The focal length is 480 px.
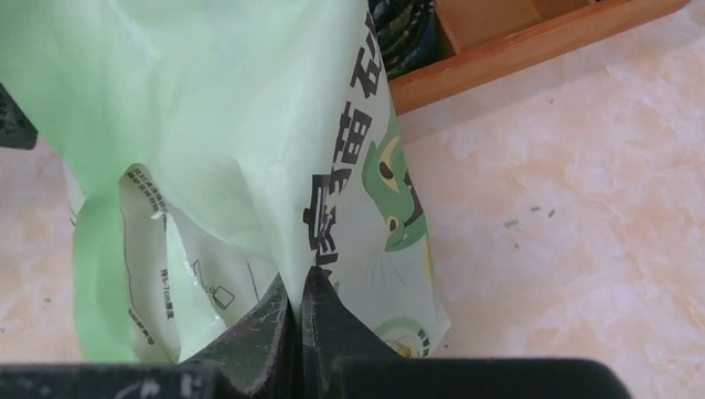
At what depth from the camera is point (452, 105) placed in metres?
0.321

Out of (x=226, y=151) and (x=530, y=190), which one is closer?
(x=226, y=151)

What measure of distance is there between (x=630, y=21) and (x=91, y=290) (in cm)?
34.6

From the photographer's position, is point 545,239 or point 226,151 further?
point 545,239

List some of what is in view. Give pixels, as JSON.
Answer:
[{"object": "wooden tray", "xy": [533, 19]}]

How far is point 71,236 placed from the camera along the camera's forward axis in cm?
29.5

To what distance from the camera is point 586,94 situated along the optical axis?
0.325 metres

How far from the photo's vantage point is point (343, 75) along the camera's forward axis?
129mm

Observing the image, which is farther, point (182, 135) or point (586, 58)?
point (586, 58)

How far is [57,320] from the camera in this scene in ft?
0.928

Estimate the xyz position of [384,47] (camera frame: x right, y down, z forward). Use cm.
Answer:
(1.7, -8.3, 26.6)

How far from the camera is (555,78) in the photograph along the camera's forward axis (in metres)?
0.327

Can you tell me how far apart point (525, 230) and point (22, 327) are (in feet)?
1.053

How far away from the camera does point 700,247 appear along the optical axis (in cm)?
30.4

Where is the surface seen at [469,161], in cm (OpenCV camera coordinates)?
(7.4, -2.4, 31.3)

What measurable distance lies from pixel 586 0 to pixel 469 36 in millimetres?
70

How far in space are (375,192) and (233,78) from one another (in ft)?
0.214

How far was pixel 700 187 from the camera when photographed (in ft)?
1.024
